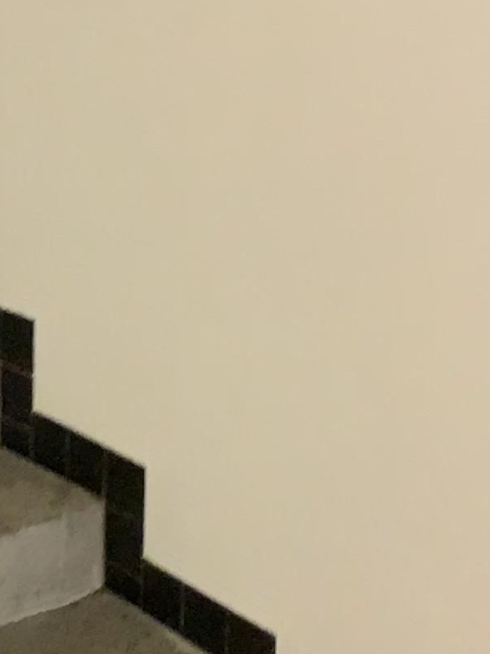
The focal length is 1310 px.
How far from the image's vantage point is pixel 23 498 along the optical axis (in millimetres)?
2117

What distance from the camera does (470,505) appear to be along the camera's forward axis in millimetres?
1575

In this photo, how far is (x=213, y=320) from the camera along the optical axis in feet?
6.10

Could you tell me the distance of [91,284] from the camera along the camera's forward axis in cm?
205

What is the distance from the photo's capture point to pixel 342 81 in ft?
5.32

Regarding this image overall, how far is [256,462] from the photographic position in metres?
1.84

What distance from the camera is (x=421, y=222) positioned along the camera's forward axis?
157cm

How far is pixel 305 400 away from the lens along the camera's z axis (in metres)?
1.75

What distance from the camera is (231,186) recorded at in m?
1.79
